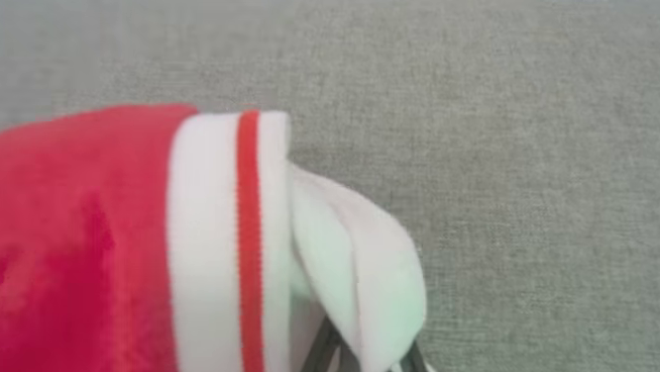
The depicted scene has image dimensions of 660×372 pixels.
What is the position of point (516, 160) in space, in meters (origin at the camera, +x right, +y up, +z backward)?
(0.059, 0.008, -0.159)

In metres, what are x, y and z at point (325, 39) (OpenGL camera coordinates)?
(-0.002, 0.055, -0.198)

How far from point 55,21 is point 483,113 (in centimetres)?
17.3

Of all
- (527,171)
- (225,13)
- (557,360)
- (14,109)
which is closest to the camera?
(557,360)

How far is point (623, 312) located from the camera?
0.129 meters

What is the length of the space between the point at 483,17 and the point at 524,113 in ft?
0.172

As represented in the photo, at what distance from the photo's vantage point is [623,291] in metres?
0.133

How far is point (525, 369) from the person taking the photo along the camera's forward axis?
0.402ft

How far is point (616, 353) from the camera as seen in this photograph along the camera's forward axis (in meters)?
0.124

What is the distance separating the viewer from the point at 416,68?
0.611 feet

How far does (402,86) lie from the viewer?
18.0 cm

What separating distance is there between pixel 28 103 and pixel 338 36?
4.47 inches

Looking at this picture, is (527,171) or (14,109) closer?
(527,171)

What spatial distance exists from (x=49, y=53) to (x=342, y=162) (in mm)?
124

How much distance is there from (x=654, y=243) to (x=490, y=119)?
0.063 metres

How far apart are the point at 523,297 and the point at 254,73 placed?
11.9cm

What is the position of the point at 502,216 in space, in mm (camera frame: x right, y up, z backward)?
(51, -9, -147)

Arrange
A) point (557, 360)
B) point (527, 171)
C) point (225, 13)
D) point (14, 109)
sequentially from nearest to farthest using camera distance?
point (557, 360)
point (527, 171)
point (14, 109)
point (225, 13)

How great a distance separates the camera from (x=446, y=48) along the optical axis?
0.192 metres

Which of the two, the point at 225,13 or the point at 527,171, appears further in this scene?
the point at 225,13

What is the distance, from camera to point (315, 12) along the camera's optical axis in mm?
209

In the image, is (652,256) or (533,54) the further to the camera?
(533,54)

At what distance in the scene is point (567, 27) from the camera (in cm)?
19.7
